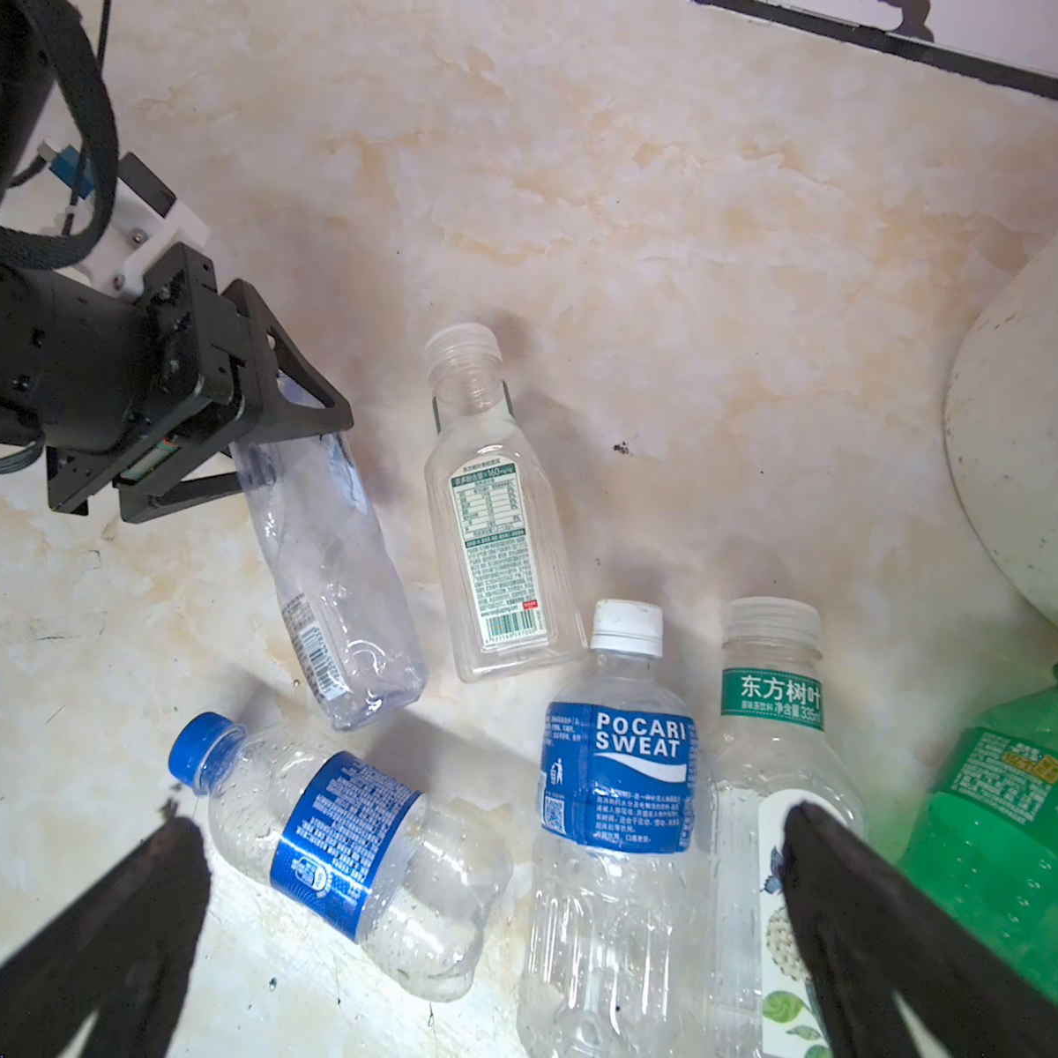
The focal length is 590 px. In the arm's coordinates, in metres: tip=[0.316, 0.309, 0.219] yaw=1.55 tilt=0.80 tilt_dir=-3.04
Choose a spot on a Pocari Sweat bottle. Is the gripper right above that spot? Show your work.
Pocari Sweat bottle: at (619, 879)
Going straight down, the gripper lands at: (536, 764)
Error right in the picture ≈ 0.030 m
Error up in the picture ≈ -0.035 m
Picture right, in the arm's axes = (cos(yaw), sin(yaw)) = (cos(1.55), sin(1.55)) = (0.021, 1.000)
Picture up, in the arm's axes = (-sin(yaw), cos(yaw)) = (-1.000, 0.021)
Move = error right × picture right + error up × picture up = 0.030 × (0.021, 1.000) + (-0.035) × (-1.000, 0.021) = (0.036, 0.029) m
Target = tip + move = (0.316, 0.309) + (0.036, 0.029) = (0.352, 0.338) m
Length of the move = √(0.036² + 0.029²) = 0.046 m
Lined up (within 0.02 m)? 0.046 ≥ 0.02, so no
